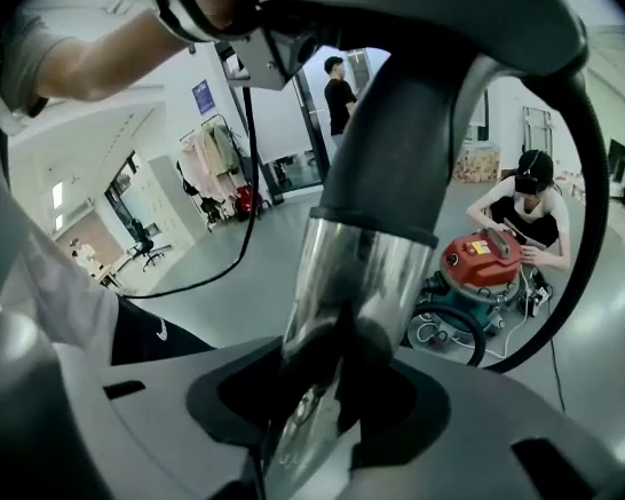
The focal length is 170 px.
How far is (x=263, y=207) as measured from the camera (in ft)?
8.939

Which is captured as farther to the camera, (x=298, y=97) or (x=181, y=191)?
(x=181, y=191)

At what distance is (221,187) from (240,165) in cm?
42.5

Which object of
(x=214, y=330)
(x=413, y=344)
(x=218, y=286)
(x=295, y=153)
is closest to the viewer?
(x=413, y=344)

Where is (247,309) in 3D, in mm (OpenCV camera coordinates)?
(-460, 419, 1150)

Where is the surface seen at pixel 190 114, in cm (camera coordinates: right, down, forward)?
(-179.9, -199.2, 187.0)

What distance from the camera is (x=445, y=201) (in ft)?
5.080

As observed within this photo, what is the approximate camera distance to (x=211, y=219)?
8.584ft

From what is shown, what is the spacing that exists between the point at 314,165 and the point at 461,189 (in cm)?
209.1

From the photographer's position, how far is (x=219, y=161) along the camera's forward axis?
1.919 meters

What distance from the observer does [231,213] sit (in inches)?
99.20

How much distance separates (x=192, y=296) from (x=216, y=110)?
2441mm

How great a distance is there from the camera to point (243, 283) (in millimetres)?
1404

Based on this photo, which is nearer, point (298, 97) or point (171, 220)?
point (298, 97)

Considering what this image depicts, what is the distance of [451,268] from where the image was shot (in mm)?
519

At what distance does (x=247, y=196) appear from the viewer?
2.349 meters

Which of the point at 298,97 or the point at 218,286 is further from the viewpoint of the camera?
the point at 298,97

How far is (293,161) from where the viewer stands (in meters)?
2.593

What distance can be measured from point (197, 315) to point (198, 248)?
147.6 centimetres

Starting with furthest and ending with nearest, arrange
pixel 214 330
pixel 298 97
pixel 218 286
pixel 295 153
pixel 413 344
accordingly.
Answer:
pixel 295 153 → pixel 298 97 → pixel 218 286 → pixel 214 330 → pixel 413 344

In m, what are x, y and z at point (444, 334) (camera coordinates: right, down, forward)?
(0.553, 0.353, 0.569)

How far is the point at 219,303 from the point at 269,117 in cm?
256.5

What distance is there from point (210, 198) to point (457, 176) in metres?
3.663
